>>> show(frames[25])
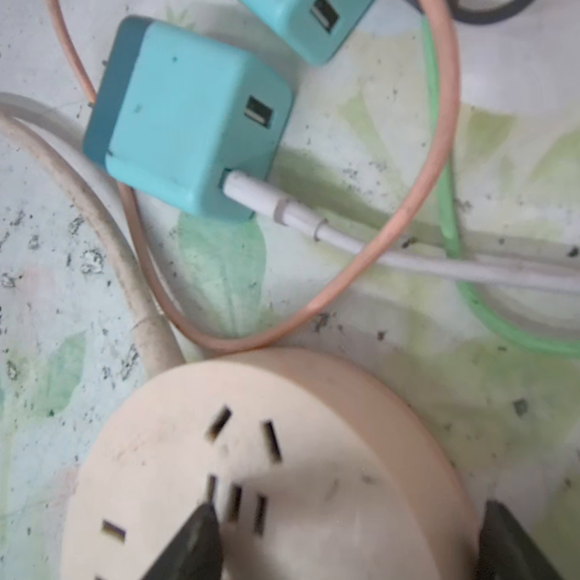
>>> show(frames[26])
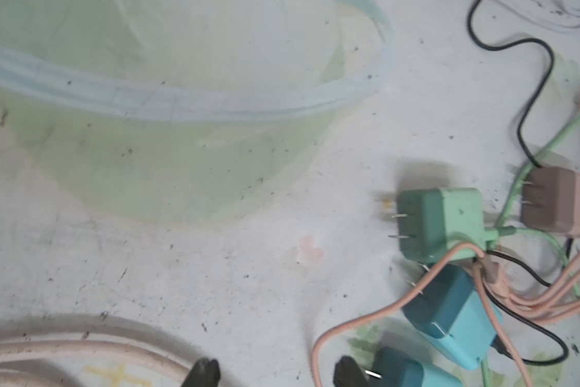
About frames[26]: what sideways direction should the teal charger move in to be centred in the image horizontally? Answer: left
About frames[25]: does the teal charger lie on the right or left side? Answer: left
